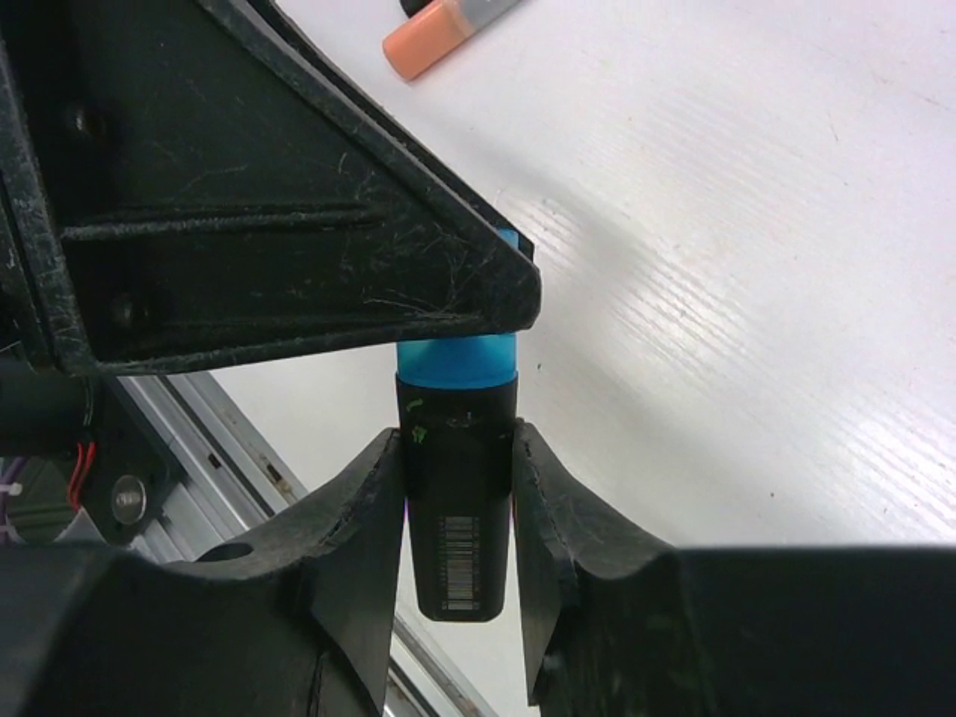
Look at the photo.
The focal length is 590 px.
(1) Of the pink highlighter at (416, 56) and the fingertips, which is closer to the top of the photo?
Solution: The pink highlighter at (416, 56) is nearer the top of the photo than the fingertips.
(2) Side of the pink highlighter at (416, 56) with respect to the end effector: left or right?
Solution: Should be left.
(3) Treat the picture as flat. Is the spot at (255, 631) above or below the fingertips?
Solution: In the picture, the spot at (255, 631) is below the fingertips.
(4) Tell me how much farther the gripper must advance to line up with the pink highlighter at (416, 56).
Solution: The pink highlighter at (416, 56) is 0.239 m ahead.
